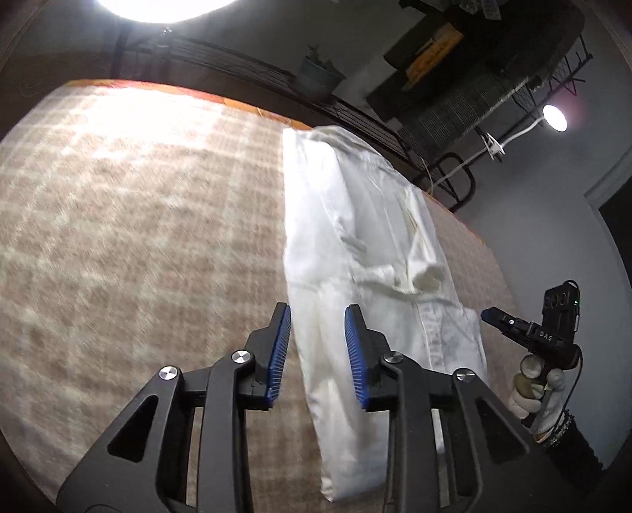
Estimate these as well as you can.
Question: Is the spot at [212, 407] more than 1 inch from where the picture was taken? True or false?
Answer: true

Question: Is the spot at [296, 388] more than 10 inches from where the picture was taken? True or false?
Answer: false

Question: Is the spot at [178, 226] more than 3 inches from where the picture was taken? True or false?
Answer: true

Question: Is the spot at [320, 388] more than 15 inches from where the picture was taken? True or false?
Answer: false

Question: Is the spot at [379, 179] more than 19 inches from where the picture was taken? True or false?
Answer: false

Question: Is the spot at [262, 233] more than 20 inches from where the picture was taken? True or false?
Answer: false

